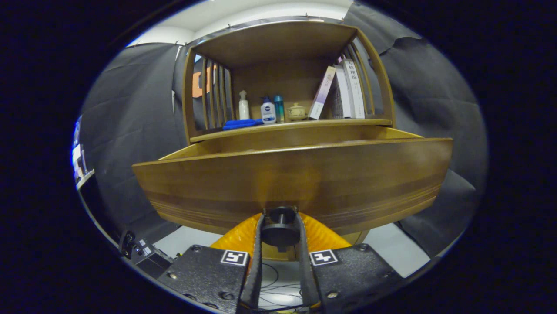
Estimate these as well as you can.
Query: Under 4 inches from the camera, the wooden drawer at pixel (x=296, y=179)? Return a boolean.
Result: false
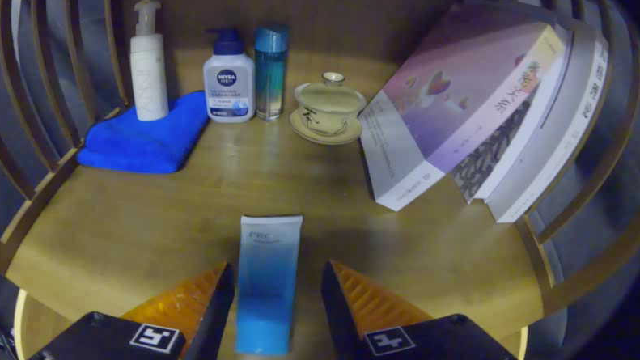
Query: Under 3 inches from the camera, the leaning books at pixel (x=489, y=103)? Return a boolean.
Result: false
